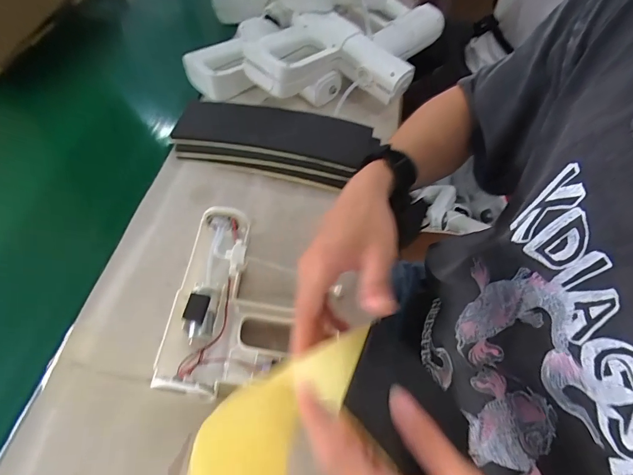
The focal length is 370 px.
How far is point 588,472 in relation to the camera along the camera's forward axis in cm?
32.2

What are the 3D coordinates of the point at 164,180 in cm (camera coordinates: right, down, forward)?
(-22.4, -8.4, 53.8)

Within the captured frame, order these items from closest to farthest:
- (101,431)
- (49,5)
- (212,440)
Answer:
(212,440) < (101,431) < (49,5)

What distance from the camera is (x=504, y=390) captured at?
0.317 meters

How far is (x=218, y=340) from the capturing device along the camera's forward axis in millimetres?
403

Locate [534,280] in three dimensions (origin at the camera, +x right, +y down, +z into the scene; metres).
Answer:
(0.174, 0.034, 0.293)

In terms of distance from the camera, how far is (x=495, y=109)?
368 mm

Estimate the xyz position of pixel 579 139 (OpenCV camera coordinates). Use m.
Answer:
(0.173, -0.065, 0.241)

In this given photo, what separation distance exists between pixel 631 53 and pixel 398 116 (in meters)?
0.422

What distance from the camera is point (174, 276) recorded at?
17.79 inches

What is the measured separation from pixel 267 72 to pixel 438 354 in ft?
1.462

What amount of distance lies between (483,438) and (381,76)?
488mm

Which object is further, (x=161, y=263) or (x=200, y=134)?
(x=200, y=134)

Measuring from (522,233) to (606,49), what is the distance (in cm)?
13.0

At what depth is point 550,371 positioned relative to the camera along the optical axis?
10.56 inches

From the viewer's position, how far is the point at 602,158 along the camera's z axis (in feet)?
0.738

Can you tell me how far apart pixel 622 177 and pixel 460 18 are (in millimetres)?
916

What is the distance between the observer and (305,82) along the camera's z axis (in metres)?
0.573

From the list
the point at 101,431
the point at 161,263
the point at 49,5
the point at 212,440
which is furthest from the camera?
the point at 49,5

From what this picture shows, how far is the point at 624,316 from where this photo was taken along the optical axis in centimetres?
21.1

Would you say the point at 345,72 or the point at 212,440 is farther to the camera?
the point at 345,72

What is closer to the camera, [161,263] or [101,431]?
[101,431]

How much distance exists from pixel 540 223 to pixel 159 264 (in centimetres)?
41.3
